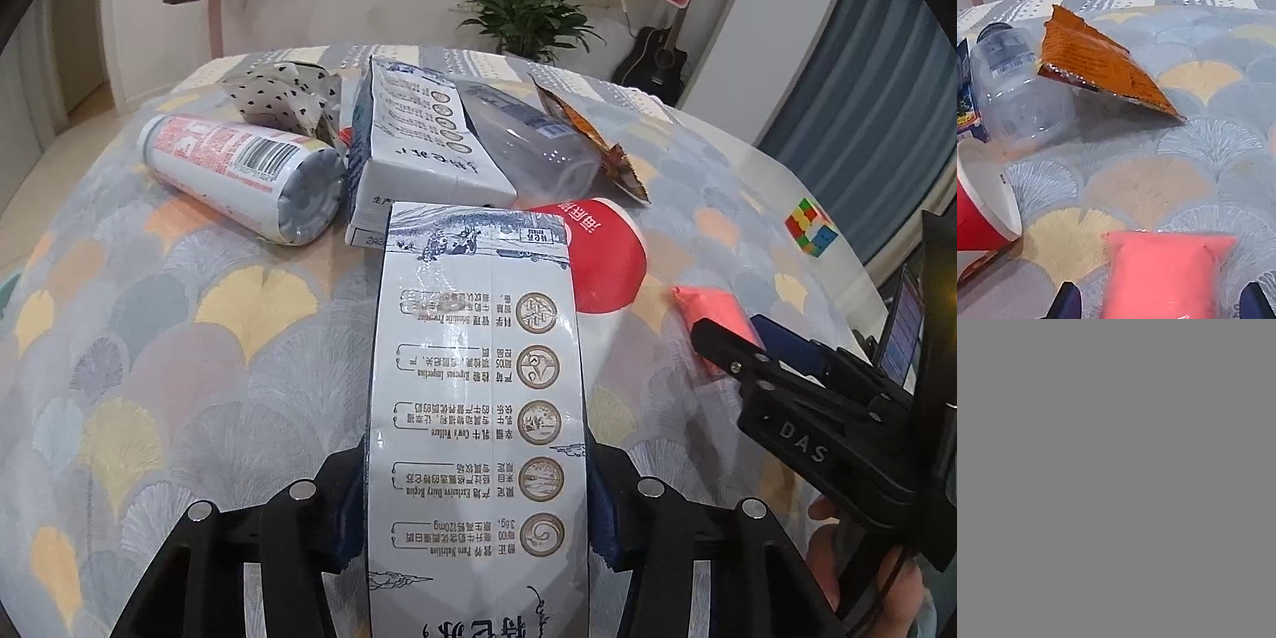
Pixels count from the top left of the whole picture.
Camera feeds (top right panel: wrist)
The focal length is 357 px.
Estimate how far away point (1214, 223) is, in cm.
16.0
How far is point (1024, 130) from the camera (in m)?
0.185
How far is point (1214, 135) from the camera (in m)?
0.197
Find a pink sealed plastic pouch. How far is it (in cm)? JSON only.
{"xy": [1160, 308], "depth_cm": 11.2}
